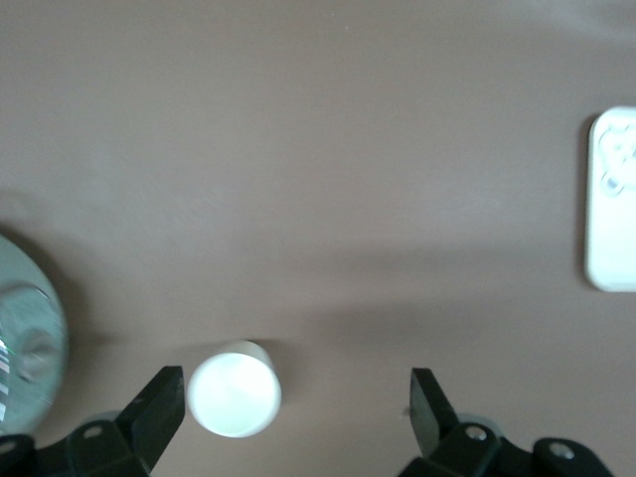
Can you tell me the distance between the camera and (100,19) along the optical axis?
16.00 inches

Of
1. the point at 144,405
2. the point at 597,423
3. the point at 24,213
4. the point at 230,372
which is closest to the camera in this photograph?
the point at 144,405

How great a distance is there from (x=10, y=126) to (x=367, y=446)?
1.722 feet

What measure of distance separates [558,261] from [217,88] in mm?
454

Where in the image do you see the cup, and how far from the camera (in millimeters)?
[236, 391], 347 millimeters

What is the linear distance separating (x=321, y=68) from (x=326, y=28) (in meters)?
0.046

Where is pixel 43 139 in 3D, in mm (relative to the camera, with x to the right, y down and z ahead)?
(-294, -109, 403)

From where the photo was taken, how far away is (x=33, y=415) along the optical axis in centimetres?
35.1

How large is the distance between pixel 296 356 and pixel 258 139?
0.248 meters

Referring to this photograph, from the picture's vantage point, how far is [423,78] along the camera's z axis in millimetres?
448

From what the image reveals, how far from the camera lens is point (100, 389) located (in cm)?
41.6

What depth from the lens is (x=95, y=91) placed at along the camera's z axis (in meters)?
0.408

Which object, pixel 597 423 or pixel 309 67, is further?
pixel 597 423

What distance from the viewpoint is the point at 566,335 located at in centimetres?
47.4

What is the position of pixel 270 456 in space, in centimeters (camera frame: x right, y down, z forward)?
(-5.8, 24.4, 43.7)

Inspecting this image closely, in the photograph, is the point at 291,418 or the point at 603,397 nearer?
the point at 291,418

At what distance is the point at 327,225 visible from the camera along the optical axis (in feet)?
1.442

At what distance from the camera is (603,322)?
0.480 m
